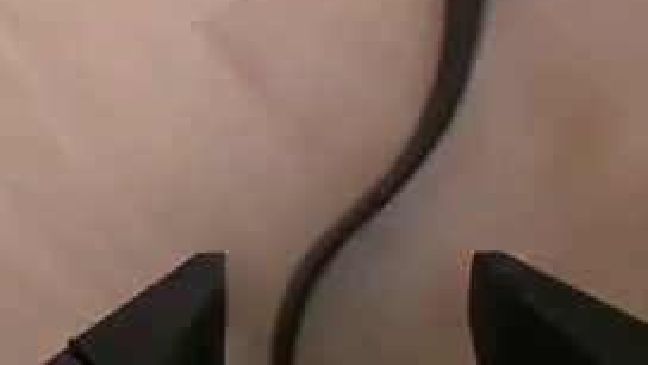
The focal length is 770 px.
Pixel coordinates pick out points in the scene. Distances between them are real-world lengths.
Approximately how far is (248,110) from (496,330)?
0.05m

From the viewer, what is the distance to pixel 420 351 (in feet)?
0.38

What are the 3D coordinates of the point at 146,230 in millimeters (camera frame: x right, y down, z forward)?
(-26, 7, 112)

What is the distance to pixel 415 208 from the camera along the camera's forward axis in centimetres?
11.7

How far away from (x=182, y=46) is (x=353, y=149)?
30 mm

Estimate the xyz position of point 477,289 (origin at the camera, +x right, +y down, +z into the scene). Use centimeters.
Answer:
(2.1, 1.5, 10.8)

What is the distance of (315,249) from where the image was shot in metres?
0.12

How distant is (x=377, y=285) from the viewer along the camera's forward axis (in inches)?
4.56

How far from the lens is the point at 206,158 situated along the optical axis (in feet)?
0.38

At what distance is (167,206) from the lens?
0.370 ft

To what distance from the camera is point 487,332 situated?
0.336 feet

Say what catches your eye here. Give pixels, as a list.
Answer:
- black rubber band [460, 27]

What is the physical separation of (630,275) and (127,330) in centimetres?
7.9

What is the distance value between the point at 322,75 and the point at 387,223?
2.4 cm

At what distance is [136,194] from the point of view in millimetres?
112
